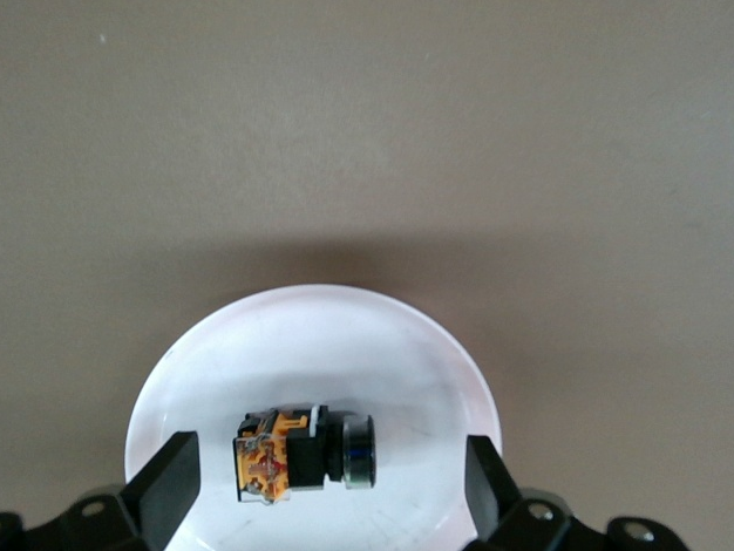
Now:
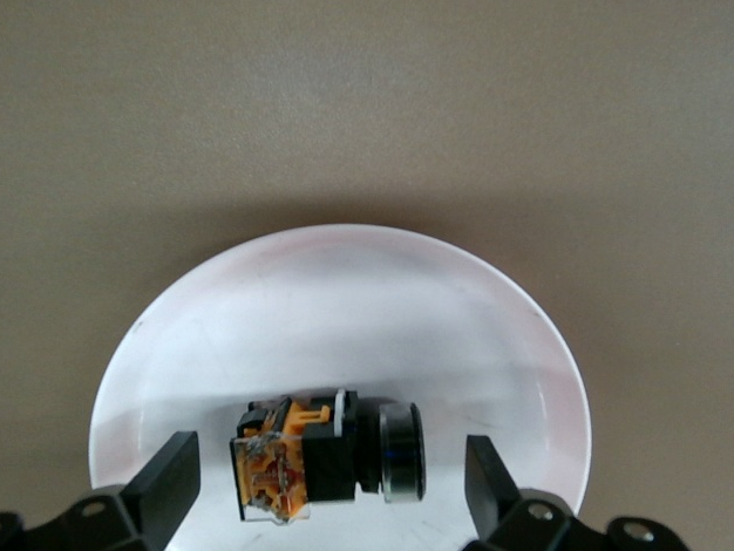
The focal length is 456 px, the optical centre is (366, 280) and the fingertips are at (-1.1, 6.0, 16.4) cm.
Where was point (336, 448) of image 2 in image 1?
[311, 446]
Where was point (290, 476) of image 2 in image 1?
[276, 467]
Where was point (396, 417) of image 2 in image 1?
[356, 425]
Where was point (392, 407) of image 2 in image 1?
[353, 417]
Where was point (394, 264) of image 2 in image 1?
[357, 311]
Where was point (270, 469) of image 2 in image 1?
[261, 461]
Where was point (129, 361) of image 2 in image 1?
[158, 380]
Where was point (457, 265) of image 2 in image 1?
[403, 314]
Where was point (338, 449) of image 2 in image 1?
[312, 447]
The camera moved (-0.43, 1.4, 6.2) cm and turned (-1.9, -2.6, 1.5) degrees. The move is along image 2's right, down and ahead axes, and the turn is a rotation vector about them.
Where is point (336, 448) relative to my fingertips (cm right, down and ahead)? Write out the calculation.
In image 1: (311, 446)
Lens distortion: small
Without the rotation = (311, 446) rotated by (1.9, 2.6, -1.5) degrees = (336, 430)
Shift in y = 430 − 448 = -18 px
Pixels from centre = 430 − 280 = 150 px
Depth = (focal length × move down − pixels from centre × move ahead) ÷ shift = (456 × 1.4 − 150 × 6.2) ÷ (-18) = (638.4 − 930) ÷ (-18) = -291.6 ÷ (-18) = 16.2 cm
Right of the camera = (x − centre x) × depth ÷ focal length = (336 − 366) × 16.2 ÷ 456 = -1.1 cm
Down from the camera = (y − centre y) × depth ÷ focal length = (448 − 280) × 16.2 ÷ 456 = 6.0 cm
From the fingertips = (right, down, depth) − fingertips = (-1.1, 6.0, 16.2) − (-1.1, 6.0, 16.4) = (0.0, 0.0, -0.2) cm
Is that point where the fingertips would close? yes
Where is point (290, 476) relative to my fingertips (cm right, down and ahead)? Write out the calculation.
In image 1: (276, 467)
Lens distortion: small
Without the rotation = (276, 467) rotated by (1.9, 2.6, -1.5) degrees = (303, 450)
Shift in y = 450 − 476 = -26 px
Pixels from centre = 450 − 280 = 170 px
Depth = (focal length × move down − pixels from centre × move ahead) ÷ shift = (456 × 1.4 − 170 × 6.2) ÷ (-26) = (638.4 − 1054) ÷ (-26) = -415.6 ÷ (-26) = 16.0 cm
Right of the camera = (x − centre x) × depth ÷ focal length = (290 − 366) × 16.0 ÷ 456 = -2.7 cm
Down from the camera = (y − centre y) × depth ÷ focal length = (476 − 280) × 16.0 ÷ 456 = 6.9 cm
From the fingertips = (right, down, depth) − fingertips = (-2.7, 6.9, 16.0) − (-1.1, 6.0, 16.4) = (-1.6, 0.9, -0.4) cm
Is that point where the fingertips would close? yes
